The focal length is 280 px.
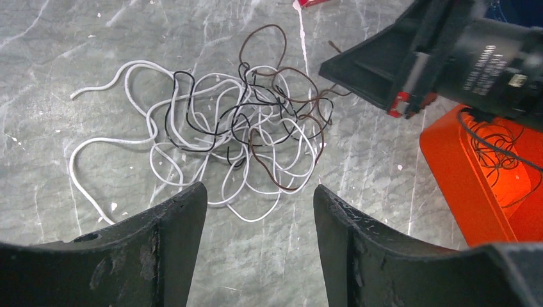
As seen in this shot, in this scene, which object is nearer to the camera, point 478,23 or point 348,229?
point 348,229

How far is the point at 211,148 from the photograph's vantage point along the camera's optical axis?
0.24 metres

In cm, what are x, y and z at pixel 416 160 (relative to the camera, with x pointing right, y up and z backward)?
(18.6, -0.7, -35.1)

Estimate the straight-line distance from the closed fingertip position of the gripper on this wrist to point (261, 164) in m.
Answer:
0.12

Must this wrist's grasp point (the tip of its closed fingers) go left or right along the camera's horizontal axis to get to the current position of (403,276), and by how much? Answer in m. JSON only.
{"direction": "right", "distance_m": 0.031}

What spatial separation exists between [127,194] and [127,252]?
17.7 cm

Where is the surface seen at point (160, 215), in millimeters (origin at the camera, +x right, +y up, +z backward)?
(-38, -21, -95)

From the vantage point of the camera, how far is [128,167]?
0.23 m

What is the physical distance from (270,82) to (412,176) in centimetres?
21.2

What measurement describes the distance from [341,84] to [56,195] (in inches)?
9.93

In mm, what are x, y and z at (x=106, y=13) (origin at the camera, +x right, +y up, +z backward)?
(-142, 123, -236)

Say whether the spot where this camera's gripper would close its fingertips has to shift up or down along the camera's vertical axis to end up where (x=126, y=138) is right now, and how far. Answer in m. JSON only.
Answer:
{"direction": "up", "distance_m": 0.032}

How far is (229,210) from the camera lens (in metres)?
0.25

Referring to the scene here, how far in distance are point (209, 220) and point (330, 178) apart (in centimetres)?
13.3

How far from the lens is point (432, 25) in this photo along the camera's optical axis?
186mm

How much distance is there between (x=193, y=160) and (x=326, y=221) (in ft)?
0.53

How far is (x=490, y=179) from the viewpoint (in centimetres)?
39.7

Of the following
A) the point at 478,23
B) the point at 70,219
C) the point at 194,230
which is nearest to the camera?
the point at 194,230

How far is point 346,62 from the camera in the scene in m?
0.25

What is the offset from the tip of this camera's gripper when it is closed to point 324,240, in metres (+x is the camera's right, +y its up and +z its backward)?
(0.029, -0.020, 0.030)

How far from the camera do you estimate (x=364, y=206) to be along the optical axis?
1.018ft

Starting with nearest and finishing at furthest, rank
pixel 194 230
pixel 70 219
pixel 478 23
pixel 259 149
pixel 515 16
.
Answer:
pixel 194 230 → pixel 478 23 → pixel 70 219 → pixel 259 149 → pixel 515 16

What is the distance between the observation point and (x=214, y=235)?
0.24 metres

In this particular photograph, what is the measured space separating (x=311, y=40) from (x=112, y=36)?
20.1 cm

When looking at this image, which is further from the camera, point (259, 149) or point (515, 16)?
point (515, 16)

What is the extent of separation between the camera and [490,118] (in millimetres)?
201

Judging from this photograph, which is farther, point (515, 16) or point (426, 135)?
point (515, 16)
